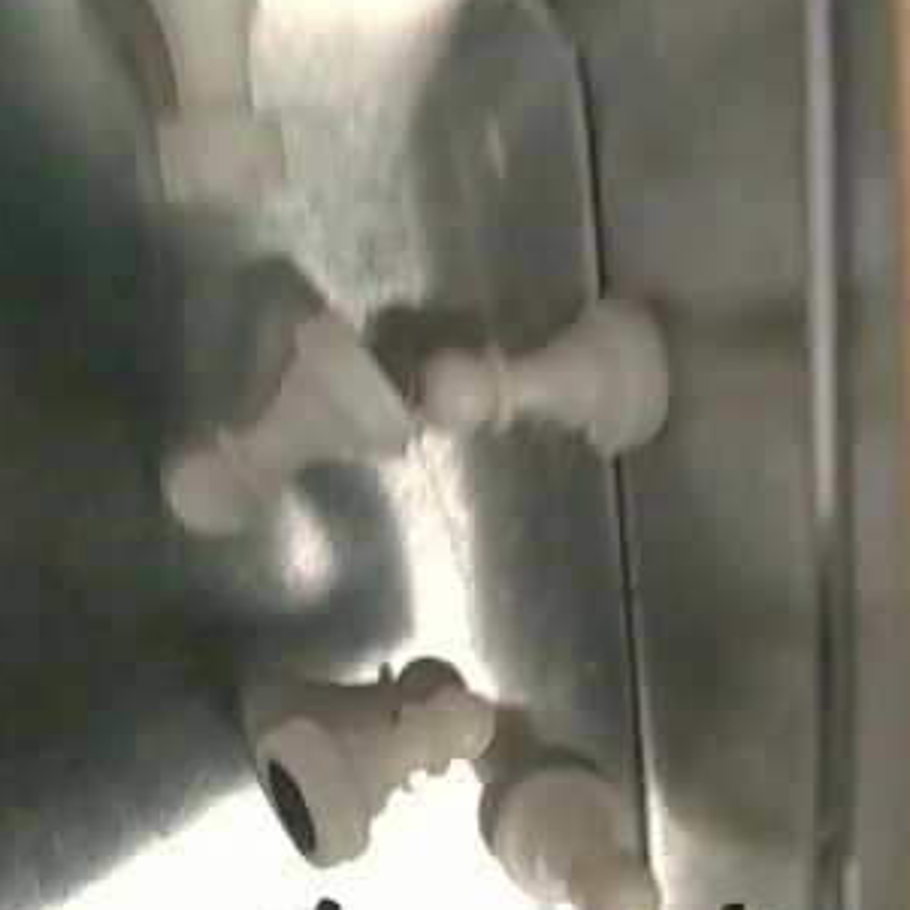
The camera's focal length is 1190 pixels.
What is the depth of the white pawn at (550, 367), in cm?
11.9
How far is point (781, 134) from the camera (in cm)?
9.4
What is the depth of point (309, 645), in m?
0.125
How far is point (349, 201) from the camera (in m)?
0.118
